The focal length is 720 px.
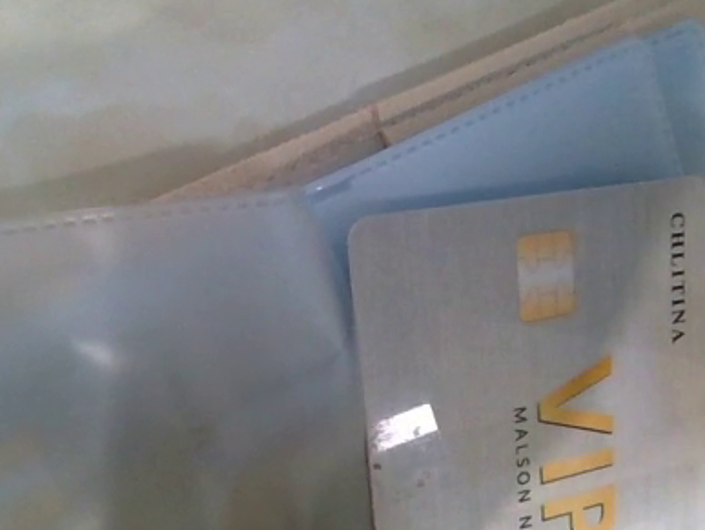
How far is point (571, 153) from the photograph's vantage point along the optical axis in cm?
10.0

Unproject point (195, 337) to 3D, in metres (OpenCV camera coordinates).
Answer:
(-0.018, 0.009, 0.083)

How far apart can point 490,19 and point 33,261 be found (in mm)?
69

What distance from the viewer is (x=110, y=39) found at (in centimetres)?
8.5

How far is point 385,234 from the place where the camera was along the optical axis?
0.295 feet

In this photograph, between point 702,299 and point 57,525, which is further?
point 702,299

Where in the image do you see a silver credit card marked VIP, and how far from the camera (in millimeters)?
[543, 436], 99 millimeters

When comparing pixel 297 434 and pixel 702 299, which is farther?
pixel 702 299

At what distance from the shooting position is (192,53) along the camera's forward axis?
3.49 inches

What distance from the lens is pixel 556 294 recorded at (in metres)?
0.099

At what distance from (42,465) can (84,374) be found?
0.012m

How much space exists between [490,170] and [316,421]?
39mm

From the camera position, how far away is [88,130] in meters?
0.084

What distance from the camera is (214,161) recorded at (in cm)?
9.0

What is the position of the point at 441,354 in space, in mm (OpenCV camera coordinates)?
(11, 12, 93)

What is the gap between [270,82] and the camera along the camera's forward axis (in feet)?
0.303

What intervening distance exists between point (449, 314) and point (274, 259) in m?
0.024
